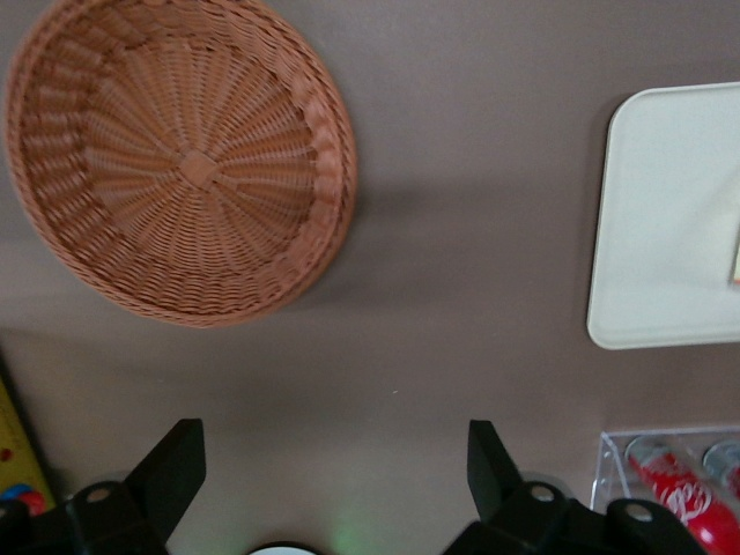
In this image, how far are the gripper's fingertips from the tray located at column 659, row 231? A rough figure will do.
=> It's 0.43 meters.
How far must I push the gripper forward so the fingertips line up with the basket located at column 180, row 162? A rough figure will do.
=> Estimated 0.28 meters.
Which way and how far, horizontally and vertically, to line the fingers up with the basket located at column 180, row 162? A rough figure will do.
=> I'd say 0.17 meters to the left and 0.12 meters up.
